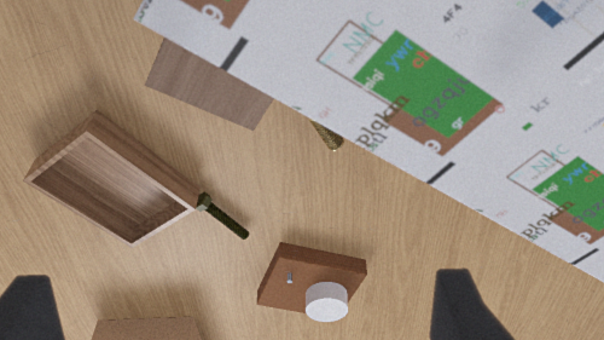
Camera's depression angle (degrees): 47 deg
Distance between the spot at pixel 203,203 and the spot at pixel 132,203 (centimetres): 5.6 centimetres
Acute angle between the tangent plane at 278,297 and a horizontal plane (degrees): 0 deg
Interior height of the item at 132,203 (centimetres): 1.8 centimetres
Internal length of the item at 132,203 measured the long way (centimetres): 8.3 centimetres
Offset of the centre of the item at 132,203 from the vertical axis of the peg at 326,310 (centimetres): 19.5 centimetres
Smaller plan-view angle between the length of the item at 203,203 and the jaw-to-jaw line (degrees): 54 deg
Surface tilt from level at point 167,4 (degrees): 0 deg
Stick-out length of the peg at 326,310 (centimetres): 1.6 centimetres
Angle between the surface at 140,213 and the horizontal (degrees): 1 deg
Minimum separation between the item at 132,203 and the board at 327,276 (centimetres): 8.3 centimetres
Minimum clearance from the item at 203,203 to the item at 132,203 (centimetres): 0.4 centimetres
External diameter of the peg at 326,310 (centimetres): 3.5 centimetres
